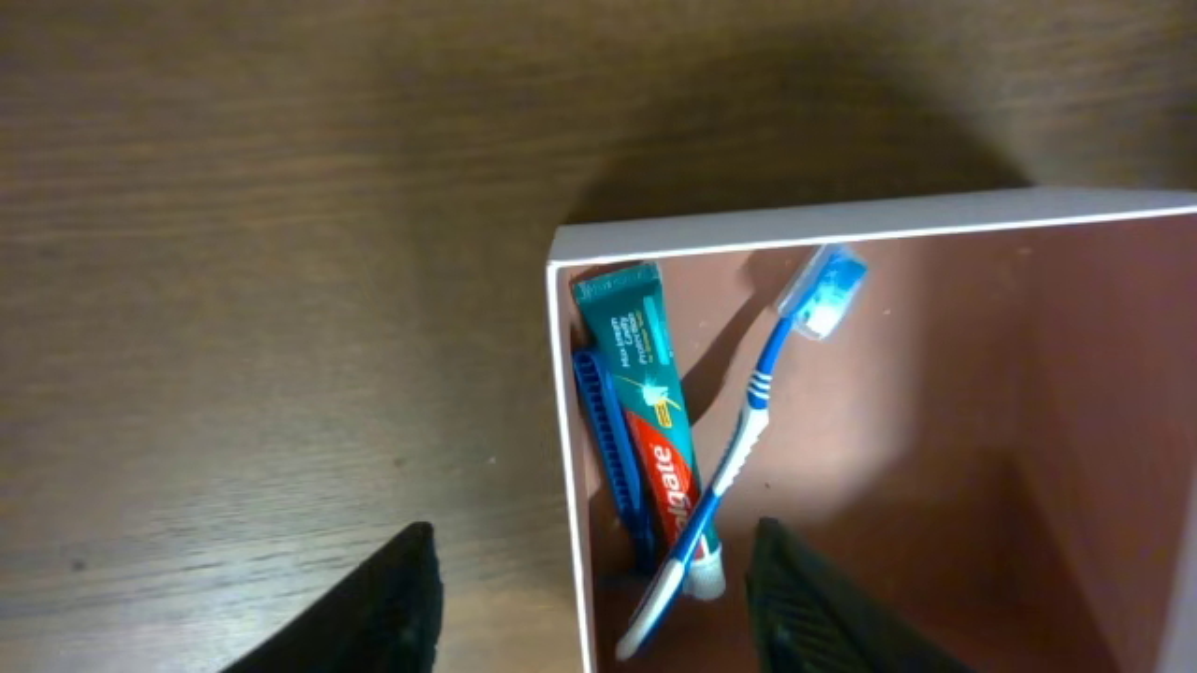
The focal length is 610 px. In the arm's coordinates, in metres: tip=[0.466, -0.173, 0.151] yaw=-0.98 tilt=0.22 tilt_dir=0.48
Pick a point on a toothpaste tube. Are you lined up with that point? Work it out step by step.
Toothpaste tube: pixel (621, 300)
Where the gripper would land: (589, 335)
Gap right in the image ≈ 0.013 m
Gap up in the image ≈ 0.013 m
Image right, in the arm's axes = (cos(yaw), sin(yaw)) = (cos(-0.98), sin(-0.98)) = (0.557, -0.830)
Image up, in the arm's axes = (-sin(yaw), cos(yaw)) = (0.830, 0.557)
Move = gap right × image right + gap up × image up = 0.013 × (0.557, -0.830) + 0.013 × (0.830, 0.557) = (0.018, -0.004) m
New position = tip + move = (0.466, -0.173) + (0.018, -0.004) = (0.484, -0.177) m
Distance to move = √(0.018² + (-0.004)²) = 0.018 m
Lined up (within 0.02 m)? 0.018 < 0.02, so yes
